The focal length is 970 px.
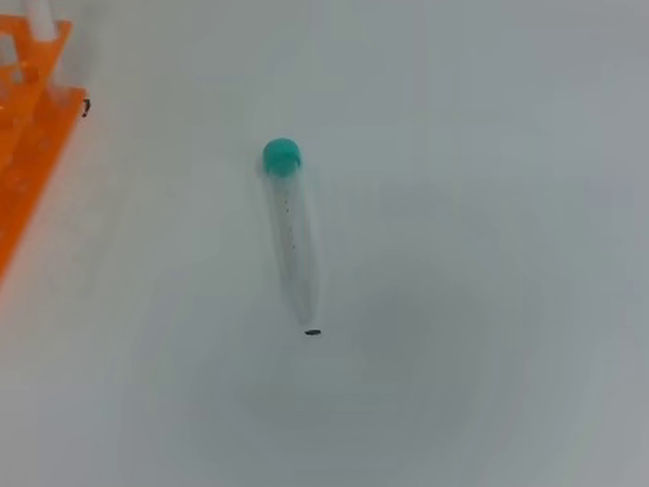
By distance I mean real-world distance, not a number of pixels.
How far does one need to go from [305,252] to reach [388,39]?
7.63 inches

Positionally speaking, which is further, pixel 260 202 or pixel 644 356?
pixel 260 202

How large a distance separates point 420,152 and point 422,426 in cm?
18.3

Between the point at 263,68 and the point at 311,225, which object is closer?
the point at 311,225

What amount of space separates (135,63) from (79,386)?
0.791ft

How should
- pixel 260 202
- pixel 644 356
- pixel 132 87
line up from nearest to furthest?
pixel 644 356 → pixel 260 202 → pixel 132 87

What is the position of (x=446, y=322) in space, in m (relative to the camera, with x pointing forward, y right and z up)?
(0.484, 0.060, -0.039)

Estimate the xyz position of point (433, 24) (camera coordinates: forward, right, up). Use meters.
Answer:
(0.651, 0.072, 0.144)

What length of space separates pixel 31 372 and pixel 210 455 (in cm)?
9.6

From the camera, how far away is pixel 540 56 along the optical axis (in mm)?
631

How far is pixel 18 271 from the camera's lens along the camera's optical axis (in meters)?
0.493

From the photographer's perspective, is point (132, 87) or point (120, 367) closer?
point (120, 367)

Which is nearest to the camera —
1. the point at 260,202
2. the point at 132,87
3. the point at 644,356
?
the point at 644,356

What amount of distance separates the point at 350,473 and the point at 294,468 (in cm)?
2.5

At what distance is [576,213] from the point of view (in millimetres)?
539

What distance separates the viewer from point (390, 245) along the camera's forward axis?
1.694ft

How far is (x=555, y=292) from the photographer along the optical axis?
1.641 feet

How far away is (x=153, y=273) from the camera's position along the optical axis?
49.7 cm

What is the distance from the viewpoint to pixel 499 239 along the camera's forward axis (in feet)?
1.717

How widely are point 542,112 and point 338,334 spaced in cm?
21.1

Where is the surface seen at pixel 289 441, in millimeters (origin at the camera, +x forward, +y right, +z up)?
(435, -16, -88)

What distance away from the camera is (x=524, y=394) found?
0.457m

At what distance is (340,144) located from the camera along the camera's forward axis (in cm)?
56.8
